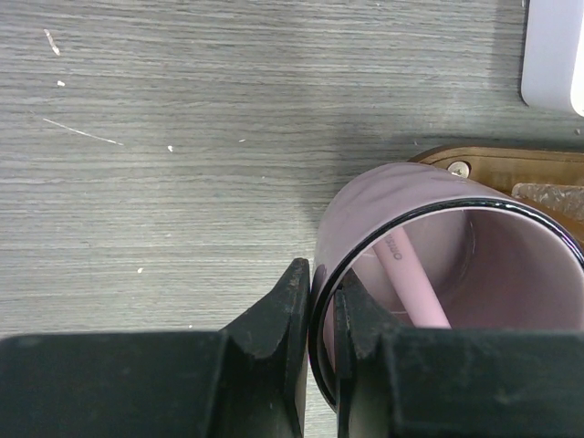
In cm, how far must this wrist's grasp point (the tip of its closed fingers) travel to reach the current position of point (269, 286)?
9.4

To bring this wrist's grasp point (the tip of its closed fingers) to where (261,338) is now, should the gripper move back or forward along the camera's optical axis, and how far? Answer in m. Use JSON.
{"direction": "back", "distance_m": 0.074}

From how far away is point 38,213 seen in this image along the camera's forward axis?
0.216 metres

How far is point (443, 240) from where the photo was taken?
7.51 inches

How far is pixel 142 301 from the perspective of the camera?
0.778 ft

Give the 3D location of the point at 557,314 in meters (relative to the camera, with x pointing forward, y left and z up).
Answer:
(0.127, -0.092, -0.033)

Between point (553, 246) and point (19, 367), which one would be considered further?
point (553, 246)

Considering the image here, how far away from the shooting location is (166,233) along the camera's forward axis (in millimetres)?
223

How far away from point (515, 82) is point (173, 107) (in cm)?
17.7

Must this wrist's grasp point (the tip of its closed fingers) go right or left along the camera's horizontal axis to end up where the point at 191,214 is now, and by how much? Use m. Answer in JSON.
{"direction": "left", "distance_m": 0.065}

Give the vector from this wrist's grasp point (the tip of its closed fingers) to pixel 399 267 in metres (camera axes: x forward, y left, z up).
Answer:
(0.002, -0.031, 0.000)

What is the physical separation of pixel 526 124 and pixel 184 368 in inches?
9.15

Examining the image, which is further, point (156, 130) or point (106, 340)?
point (156, 130)

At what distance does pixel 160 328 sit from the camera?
0.244 meters

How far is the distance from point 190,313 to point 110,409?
21.9 centimetres

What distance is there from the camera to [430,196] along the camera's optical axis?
0.361 feet

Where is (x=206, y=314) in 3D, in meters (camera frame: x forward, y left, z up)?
(0.242, 0.051, -0.057)

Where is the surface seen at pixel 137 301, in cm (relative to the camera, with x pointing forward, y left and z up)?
(23.7, 8.9, -4.8)

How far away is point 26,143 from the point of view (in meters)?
0.204

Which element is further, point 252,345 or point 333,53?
point 333,53

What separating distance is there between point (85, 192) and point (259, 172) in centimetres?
9.0

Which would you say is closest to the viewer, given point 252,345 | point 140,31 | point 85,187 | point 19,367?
point 19,367

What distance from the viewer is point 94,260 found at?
0.227m

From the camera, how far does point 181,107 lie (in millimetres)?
200

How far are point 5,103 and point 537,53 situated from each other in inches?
10.09

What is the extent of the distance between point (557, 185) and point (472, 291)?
69mm

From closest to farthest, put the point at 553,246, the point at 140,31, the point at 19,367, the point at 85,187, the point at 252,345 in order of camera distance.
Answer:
the point at 19,367 < the point at 252,345 < the point at 553,246 < the point at 140,31 < the point at 85,187
